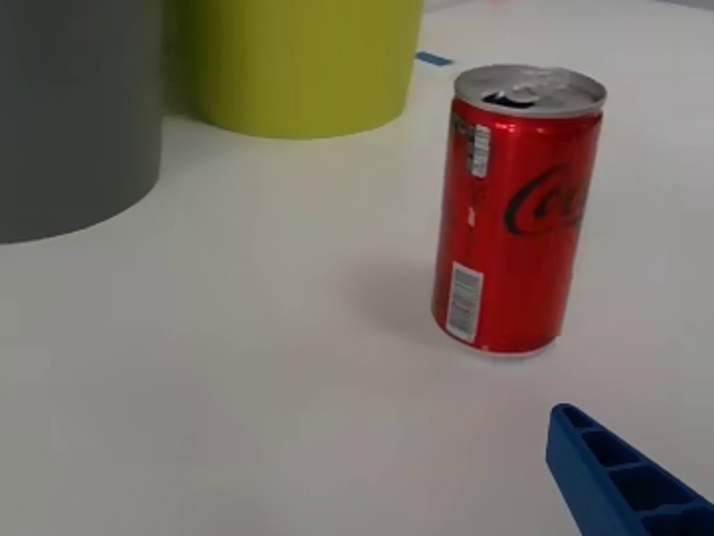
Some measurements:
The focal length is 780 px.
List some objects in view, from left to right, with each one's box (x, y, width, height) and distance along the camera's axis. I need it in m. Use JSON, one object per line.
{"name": "blue tape", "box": [415, 51, 38, 16], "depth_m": 0.647}
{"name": "red soda can", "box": [433, 65, 172, 289], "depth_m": 0.258}

